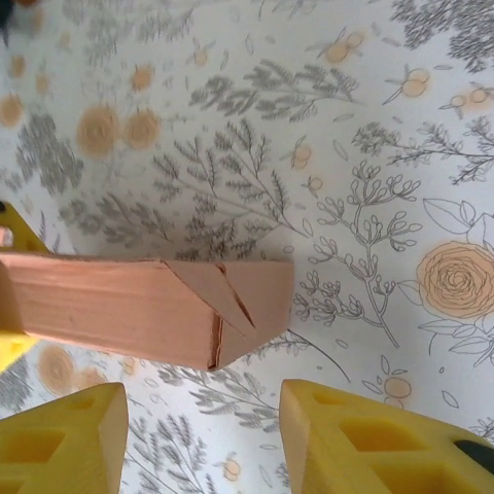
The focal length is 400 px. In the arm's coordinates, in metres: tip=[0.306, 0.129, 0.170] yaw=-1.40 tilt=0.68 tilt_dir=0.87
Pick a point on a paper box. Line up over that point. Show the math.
Paper box: at (191, 314)
Going straight down, the gripper lands at: (326, 321)
Gap right in the image ≈ -0.025 m
Gap up in the image ≈ 0.014 m
Image right, in the arm's axes = (cos(yaw), sin(yaw)) = (cos(-1.40), sin(-1.40)) = (0.170, -0.985)
Image up, in the arm's axes = (-sin(yaw), cos(yaw)) = (0.985, 0.170)
Move = gap right × image right + gap up × image up = -0.025 × (0.170, -0.985) + 0.014 × (0.985, 0.170) = (0.010, 0.027) m
Goal = tip + move = (0.306, 0.129) + (0.010, 0.027) = (0.316, 0.156) m
Distance to move = √(0.010² + 0.027²) = 0.029 m
Lined up before moving (within 0.02 m)? 0.029 ≥ 0.02, so no
